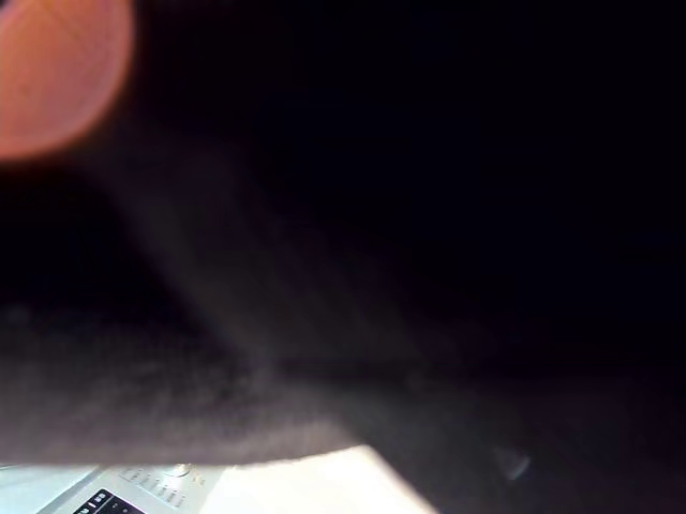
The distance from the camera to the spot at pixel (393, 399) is 0.068 m.
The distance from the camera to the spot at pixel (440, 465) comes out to 0.065 m.
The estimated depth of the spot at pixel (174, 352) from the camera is 0.064 m.
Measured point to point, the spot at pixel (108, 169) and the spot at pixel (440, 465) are 0.093 m apart.
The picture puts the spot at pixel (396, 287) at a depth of 0.070 m.
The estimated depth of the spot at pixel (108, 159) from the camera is 0.071 m.
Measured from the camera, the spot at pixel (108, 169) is 0.070 m away.
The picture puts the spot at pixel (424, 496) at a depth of 0.064 m.
